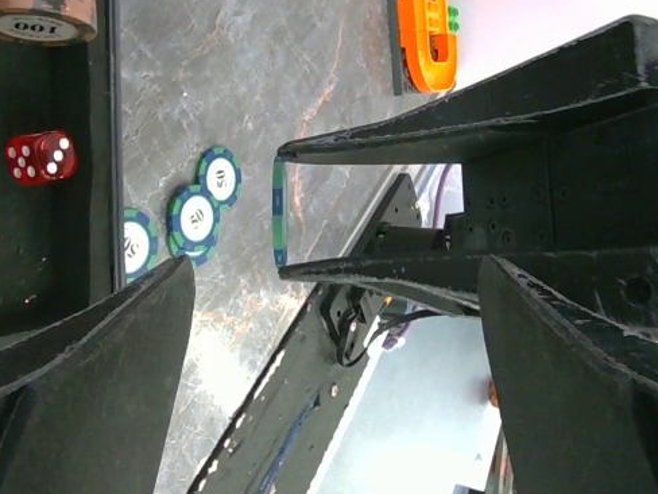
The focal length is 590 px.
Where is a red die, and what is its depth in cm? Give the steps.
Pixel: (41, 154)
Edges: (8, 165), (73, 150)
Size in pixels = √((73 − 8)² + (165 − 150)²) = 67 px
True size ≈ 2.3 cm
Distance = focal length × true size / size in pixels = 590 × 2.3 / 67 = 20.3 cm
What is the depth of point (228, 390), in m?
0.379
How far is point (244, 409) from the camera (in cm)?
39.4
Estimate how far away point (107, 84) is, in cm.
22.8
